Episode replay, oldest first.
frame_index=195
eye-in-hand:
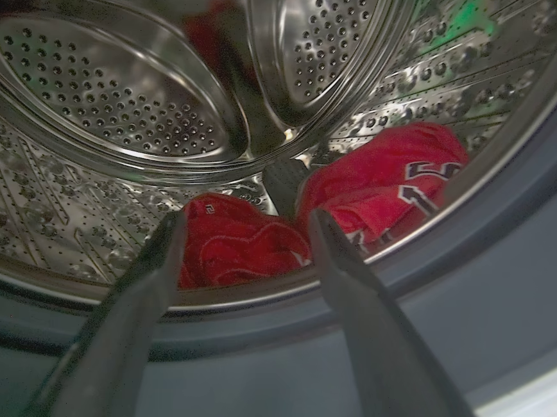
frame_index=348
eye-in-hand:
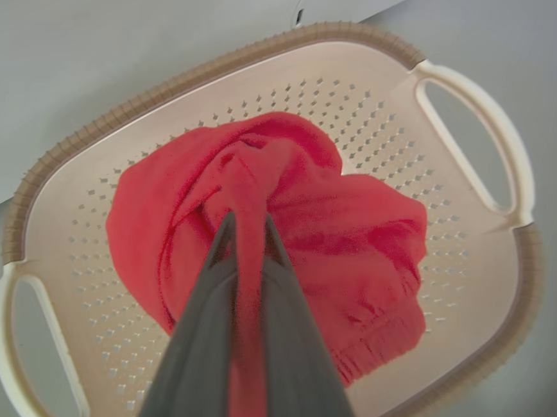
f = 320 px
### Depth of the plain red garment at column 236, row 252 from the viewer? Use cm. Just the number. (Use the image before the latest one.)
28.2

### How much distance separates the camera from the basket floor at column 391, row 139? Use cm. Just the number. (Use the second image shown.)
29.2

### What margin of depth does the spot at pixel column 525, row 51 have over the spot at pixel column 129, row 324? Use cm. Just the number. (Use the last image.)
14.4

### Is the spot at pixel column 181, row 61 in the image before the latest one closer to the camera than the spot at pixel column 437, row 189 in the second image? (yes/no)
No.

